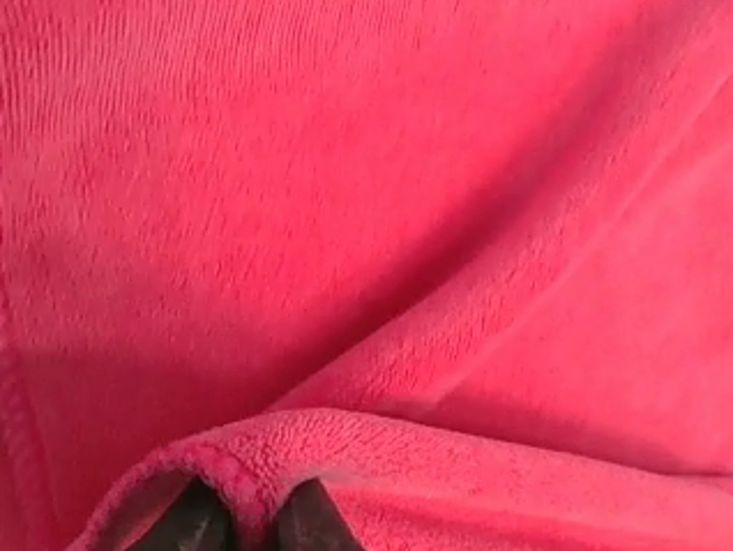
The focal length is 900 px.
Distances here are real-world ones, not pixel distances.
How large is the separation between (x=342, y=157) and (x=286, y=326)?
0.113 feet

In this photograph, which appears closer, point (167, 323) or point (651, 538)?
point (167, 323)

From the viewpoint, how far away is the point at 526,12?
186mm

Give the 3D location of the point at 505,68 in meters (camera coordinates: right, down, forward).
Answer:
(0.027, -0.041, 0.189)

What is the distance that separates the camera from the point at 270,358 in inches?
7.11

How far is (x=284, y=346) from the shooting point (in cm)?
18.2

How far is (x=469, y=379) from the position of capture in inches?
8.52

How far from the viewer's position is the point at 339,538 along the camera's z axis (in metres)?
0.10

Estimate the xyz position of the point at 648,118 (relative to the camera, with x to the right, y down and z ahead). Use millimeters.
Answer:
(59, -32, 200)

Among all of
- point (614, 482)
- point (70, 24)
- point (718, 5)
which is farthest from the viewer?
point (614, 482)

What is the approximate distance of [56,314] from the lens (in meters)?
0.15

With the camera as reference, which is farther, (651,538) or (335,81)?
(651,538)

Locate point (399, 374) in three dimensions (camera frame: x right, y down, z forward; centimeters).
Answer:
(0.7, 2.0, 18.3)

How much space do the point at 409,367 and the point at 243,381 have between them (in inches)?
1.32

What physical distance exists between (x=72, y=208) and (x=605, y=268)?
0.465 feet

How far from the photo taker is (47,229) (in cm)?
14.4

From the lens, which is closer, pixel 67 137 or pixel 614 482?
pixel 67 137

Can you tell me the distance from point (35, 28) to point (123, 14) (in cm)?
1.4

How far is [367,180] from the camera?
18.0cm

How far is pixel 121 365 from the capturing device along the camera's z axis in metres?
0.16

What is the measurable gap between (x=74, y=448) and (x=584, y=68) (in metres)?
0.13

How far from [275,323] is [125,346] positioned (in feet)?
0.10

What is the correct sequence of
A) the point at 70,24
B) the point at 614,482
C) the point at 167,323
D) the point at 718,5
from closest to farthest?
the point at 70,24 → the point at 167,323 → the point at 718,5 → the point at 614,482
